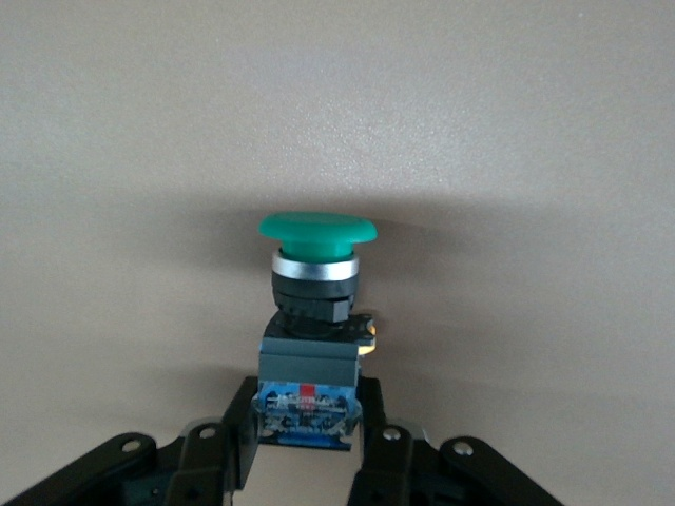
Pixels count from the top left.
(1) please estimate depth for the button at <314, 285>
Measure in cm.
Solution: 13.3 cm
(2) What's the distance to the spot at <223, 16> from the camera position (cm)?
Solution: 15.2 cm
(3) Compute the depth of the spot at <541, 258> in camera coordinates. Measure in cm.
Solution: 15.6 cm
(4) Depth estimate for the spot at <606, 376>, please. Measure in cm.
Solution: 16.1 cm
